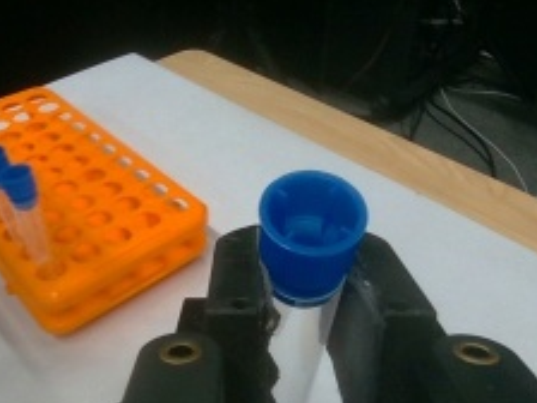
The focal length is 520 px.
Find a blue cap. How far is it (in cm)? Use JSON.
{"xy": [312, 202], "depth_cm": 7.7}
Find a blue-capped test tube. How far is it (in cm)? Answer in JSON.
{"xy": [15, 178], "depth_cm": 25.2}
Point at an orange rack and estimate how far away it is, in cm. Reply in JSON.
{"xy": [125, 219], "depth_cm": 33.8}
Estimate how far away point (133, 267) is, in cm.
31.9
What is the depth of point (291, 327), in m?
0.09
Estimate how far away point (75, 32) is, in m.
1.22
